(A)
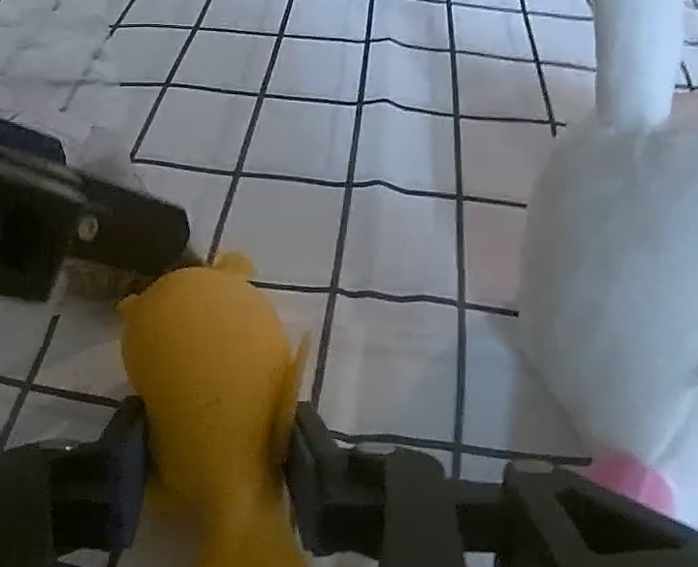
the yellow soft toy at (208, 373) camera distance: 130 millimetres.
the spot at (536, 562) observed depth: 77 millimetres.
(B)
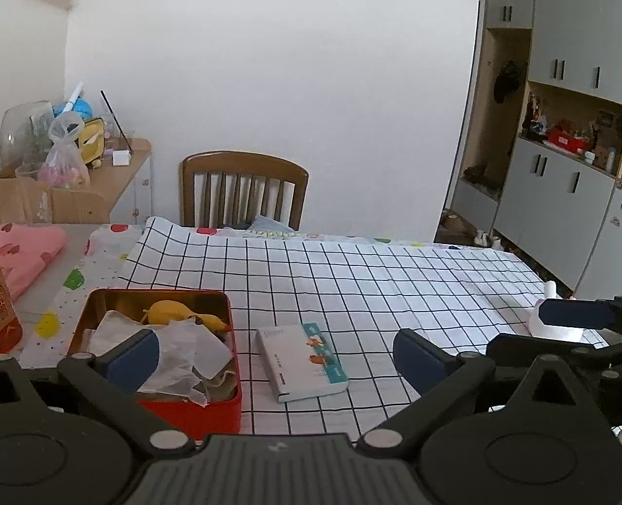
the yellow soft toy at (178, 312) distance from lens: 416 millimetres.
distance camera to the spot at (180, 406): 293 millimetres.
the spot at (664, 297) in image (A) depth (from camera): 138 millimetres.
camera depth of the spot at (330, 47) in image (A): 299 millimetres.
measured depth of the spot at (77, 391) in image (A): 182 millimetres.
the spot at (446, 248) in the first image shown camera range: 226 millimetres.
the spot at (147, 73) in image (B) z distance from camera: 1087 millimetres.
